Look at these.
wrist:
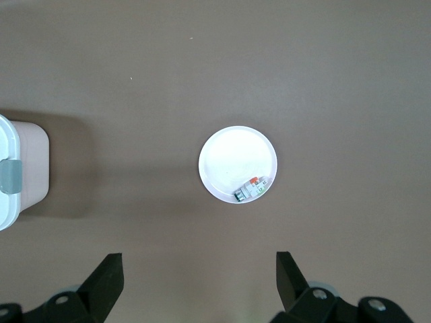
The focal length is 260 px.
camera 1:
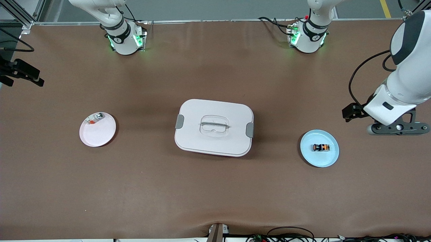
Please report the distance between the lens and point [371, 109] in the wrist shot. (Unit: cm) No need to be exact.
roughly 61 centimeters
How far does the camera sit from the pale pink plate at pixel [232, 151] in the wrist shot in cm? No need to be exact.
roughly 62 centimeters
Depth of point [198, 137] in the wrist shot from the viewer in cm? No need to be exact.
roughly 62 centimeters
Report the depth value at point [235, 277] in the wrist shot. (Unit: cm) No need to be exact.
roughly 67 centimeters
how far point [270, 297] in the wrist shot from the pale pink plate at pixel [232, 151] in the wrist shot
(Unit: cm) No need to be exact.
roughly 39 centimeters
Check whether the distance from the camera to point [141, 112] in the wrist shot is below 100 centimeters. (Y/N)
Y
